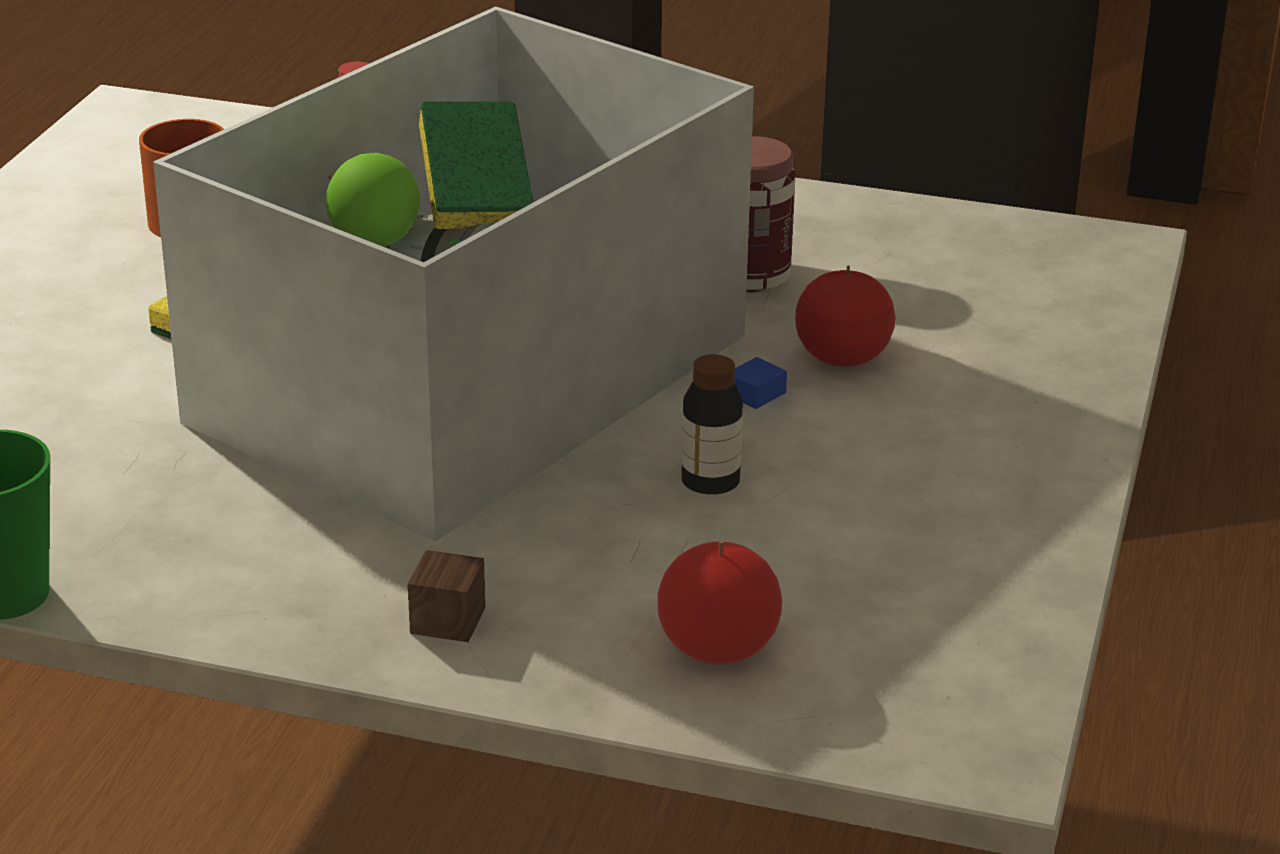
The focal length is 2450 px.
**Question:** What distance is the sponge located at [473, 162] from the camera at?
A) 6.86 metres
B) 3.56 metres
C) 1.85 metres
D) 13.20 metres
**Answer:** C) 1.85 metres

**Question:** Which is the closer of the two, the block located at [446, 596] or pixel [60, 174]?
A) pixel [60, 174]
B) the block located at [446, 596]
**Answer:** B) the block located at [446, 596]

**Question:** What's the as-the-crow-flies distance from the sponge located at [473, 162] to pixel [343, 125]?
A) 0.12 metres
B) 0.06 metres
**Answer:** A) 0.12 metres

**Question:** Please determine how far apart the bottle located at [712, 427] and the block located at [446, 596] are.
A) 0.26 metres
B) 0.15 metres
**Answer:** A) 0.26 metres

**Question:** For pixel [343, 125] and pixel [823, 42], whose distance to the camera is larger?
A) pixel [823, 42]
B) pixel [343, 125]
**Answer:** A) pixel [823, 42]

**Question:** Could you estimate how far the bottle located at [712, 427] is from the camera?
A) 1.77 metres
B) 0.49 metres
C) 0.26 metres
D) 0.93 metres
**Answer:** A) 1.77 metres

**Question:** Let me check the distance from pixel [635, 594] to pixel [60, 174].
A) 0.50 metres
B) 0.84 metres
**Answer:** B) 0.84 metres

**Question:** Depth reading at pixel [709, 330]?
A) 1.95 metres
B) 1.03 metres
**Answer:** A) 1.95 metres

